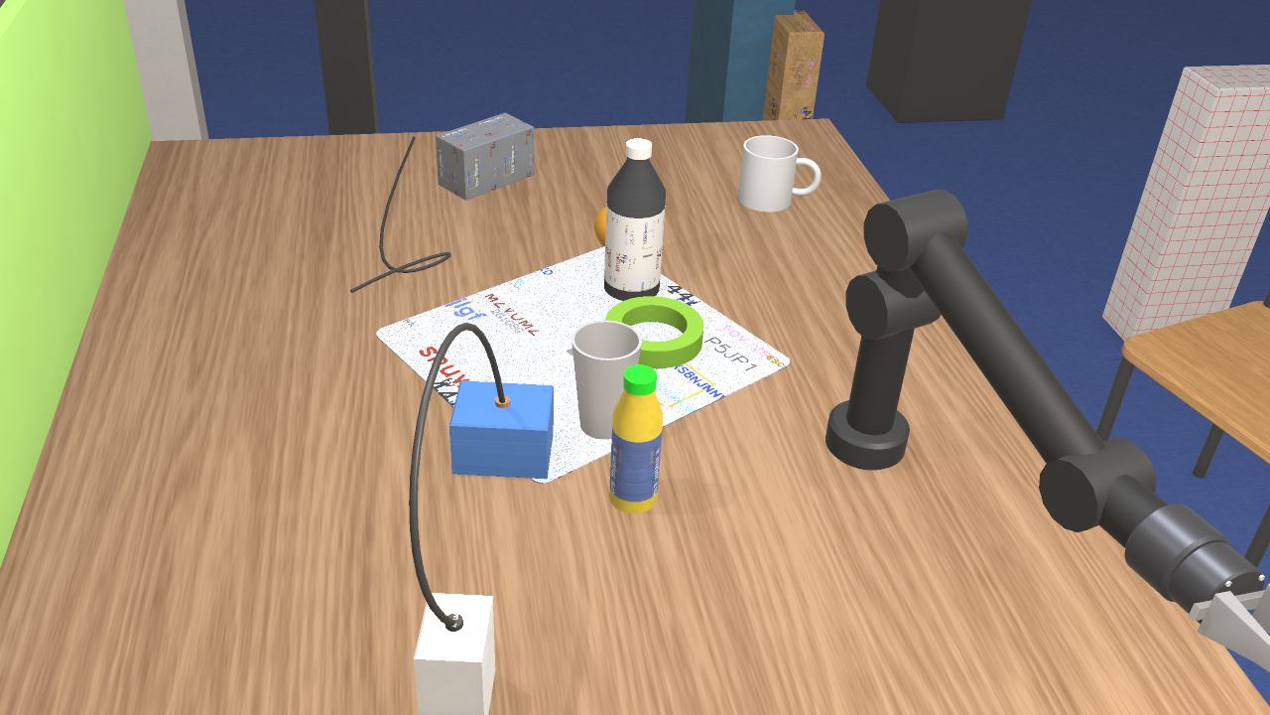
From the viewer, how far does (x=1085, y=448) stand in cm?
97.9

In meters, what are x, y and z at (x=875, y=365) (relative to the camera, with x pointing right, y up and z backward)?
(0.235, -0.008, -1.145)

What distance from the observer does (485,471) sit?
3.801ft

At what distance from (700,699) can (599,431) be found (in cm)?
33.8

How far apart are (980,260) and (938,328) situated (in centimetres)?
214.1

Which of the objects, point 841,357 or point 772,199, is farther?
point 772,199

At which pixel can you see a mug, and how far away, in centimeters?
(772, 174), 161.4 centimeters

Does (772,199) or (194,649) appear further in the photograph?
(772,199)

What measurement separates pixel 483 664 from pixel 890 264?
1.645ft

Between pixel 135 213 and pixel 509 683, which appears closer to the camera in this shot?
pixel 509 683

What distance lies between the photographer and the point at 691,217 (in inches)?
63.90

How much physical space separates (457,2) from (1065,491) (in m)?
4.550

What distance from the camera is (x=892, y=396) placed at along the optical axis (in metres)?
1.167

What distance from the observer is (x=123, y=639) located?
98.0cm

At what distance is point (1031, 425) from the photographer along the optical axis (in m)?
1.001

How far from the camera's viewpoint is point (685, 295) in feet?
4.775

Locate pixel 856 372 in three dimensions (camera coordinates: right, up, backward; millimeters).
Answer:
(221, -15, -1172)

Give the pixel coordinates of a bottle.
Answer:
(634,226)

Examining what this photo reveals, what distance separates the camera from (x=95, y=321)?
135.5 centimetres
